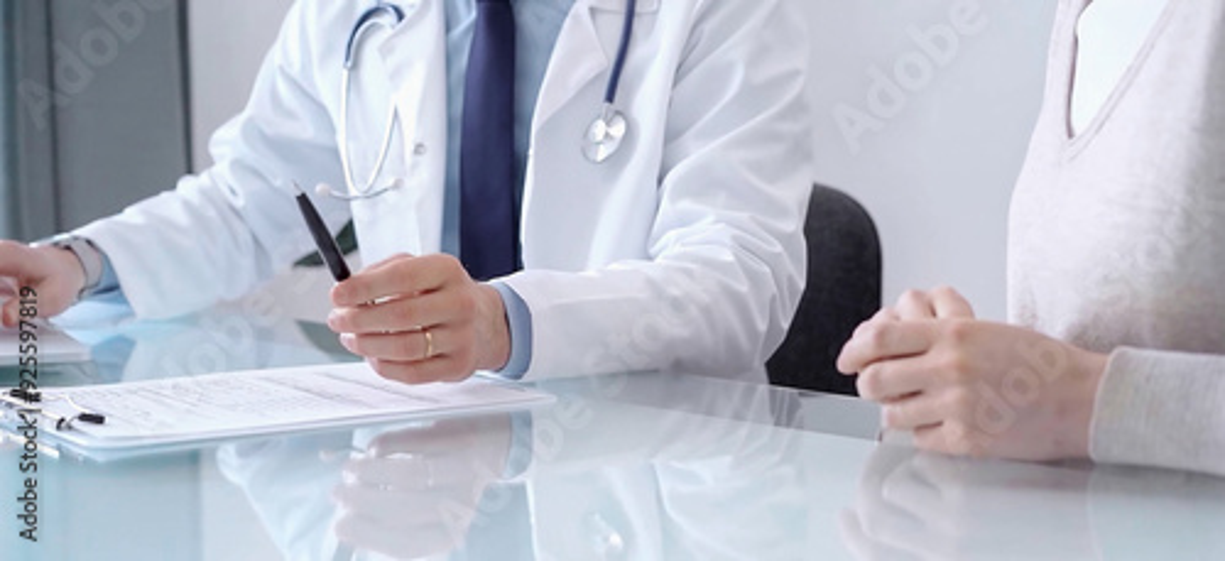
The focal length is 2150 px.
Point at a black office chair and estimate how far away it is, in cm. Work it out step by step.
Pixel: (831, 295)
Edges: (809, 388), (851, 199)
Apparent span = sqrt((851 - 809)^2 + (388 - 199)^2) = 194 px
Physical span ≈ 15.1 cm
Depth = focal length * physical span / apparent span = 2150 * 15.1 / 194 = 167.3 cm
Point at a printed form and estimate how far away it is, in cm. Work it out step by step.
Pixel: (268, 402)
Edges: (42, 407), (552, 398)
Apparent span = sqrt((552 - 42)^2 + (407 - 398)^2) = 510 px
Physical span ≈ 27.5 cm
Depth = focal length * physical span / apparent span = 2150 * 27.5 / 510 = 115.9 cm
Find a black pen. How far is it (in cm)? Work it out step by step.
Pixel: (322, 238)
Edges: (295, 182), (344, 280)
Apparent span = sqrt((344 - 295)^2 + (280 - 182)^2) = 110 px
Physical span ≈ 6.0 cm
Depth = focal length * physical span / apparent span = 2150 * 6.0 / 110 = 117.3 cm
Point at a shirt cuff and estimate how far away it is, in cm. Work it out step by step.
Pixel: (515, 331)
Edges: (510, 287), (520, 378)
Apparent span = sqrt((520 - 510)^2 + (378 - 287)^2) = 92 px
Physical span ≈ 5.5 cm
Depth = focal length * physical span / apparent span = 2150 * 5.5 / 92 = 128.5 cm
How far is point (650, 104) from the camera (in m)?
1.53
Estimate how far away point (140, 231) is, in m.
1.69
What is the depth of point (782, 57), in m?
1.56
